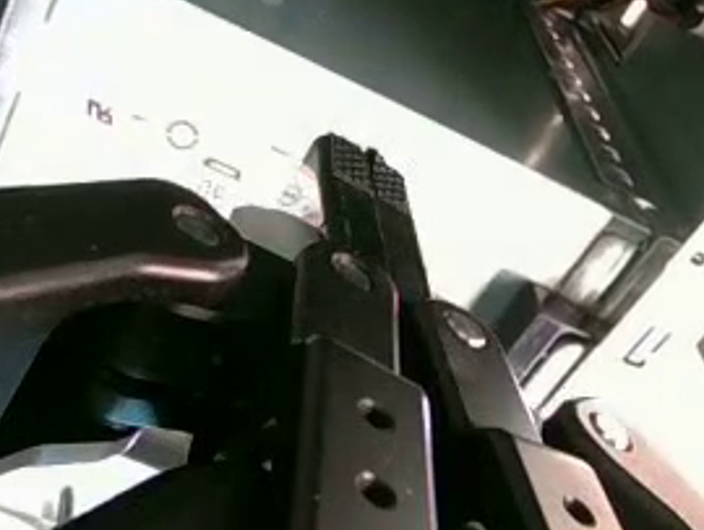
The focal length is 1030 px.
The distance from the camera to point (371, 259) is 5.3 inches.
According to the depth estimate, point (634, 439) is 4.8 inches from the camera.
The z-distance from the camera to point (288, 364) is 4.1 inches.
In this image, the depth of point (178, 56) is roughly 7.9 inches.
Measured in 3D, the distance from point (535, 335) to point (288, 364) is 5.2 inches.
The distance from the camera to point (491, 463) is 4.0 inches.
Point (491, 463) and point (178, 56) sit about 4.9 inches from each other.
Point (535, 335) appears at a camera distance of 8.9 inches.
